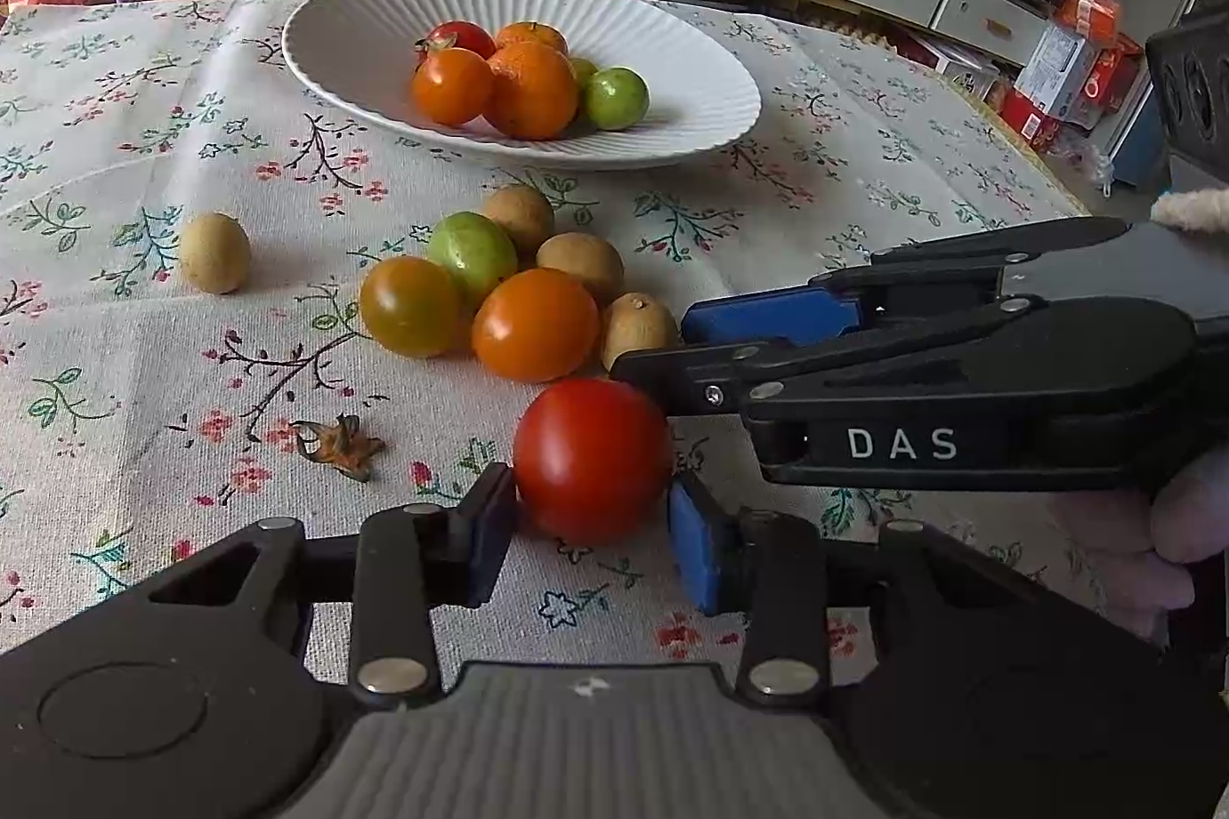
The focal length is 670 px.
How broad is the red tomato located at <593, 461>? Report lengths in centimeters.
Maybe 3.5 centimeters.
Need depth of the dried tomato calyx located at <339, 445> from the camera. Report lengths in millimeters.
Maybe 162 millimeters.
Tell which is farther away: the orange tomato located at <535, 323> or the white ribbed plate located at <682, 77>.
The white ribbed plate is more distant.
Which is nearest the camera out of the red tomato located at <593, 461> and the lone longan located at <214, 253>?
The red tomato, I think.
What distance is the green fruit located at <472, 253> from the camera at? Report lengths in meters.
Looks like 0.195 meters.
